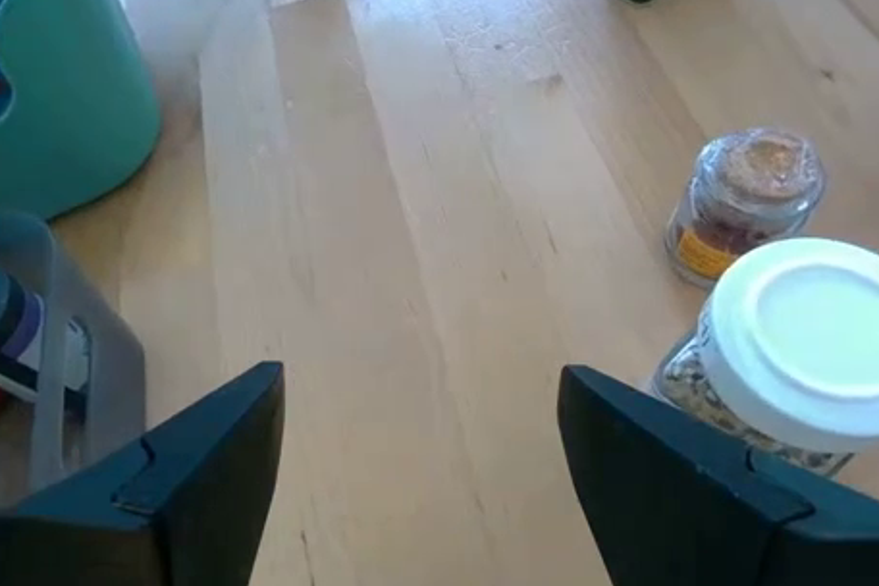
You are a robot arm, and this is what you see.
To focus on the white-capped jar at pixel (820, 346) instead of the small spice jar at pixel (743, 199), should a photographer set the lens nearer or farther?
Nearer.

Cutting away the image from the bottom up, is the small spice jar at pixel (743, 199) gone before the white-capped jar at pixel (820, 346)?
No.

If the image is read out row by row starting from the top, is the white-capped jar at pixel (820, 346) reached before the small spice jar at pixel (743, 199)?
No.

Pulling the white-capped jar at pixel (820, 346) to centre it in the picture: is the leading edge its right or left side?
Left.

